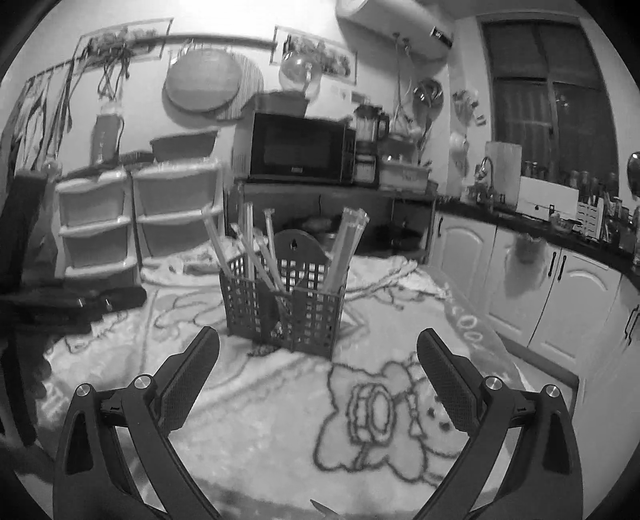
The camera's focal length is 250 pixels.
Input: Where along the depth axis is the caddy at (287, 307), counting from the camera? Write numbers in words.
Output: three hundred twenty-seven millimetres
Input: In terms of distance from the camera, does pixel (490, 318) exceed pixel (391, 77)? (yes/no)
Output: no
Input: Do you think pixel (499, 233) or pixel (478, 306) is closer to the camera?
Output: pixel (499, 233)
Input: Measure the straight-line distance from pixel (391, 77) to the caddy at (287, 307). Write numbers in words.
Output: one thousand eight hundred forty-three millimetres
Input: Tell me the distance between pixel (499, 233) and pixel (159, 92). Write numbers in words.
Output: one thousand eight hundred seventy-seven millimetres
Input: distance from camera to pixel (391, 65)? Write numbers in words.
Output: one thousand three hundred twenty-two millimetres
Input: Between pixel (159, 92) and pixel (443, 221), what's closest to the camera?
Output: pixel (159, 92)
